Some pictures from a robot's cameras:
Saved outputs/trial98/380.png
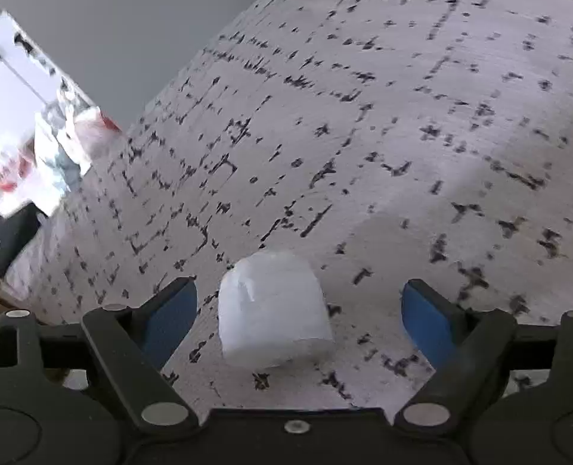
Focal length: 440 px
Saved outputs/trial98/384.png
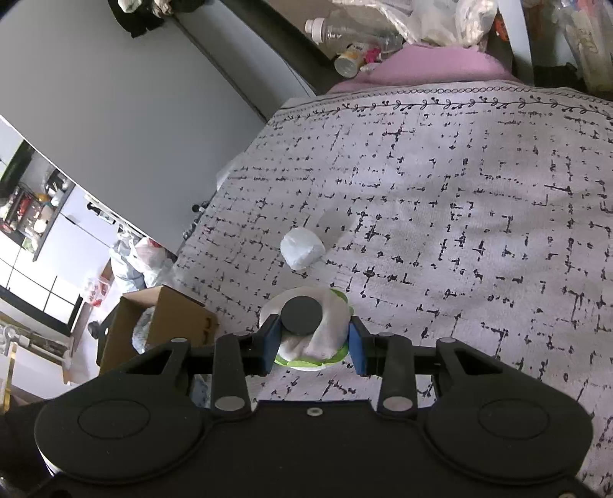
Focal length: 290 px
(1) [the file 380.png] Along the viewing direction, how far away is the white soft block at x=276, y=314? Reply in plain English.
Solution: Relative to the camera, the white soft block at x=276, y=314 sits at a depth of 159 millimeters.
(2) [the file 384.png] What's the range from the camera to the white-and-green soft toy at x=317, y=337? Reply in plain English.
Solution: The white-and-green soft toy at x=317, y=337 lies at roughly 129 millimeters from the camera.
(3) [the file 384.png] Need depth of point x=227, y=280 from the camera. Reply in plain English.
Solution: In camera coordinates, point x=227, y=280 has a depth of 393 millimeters.
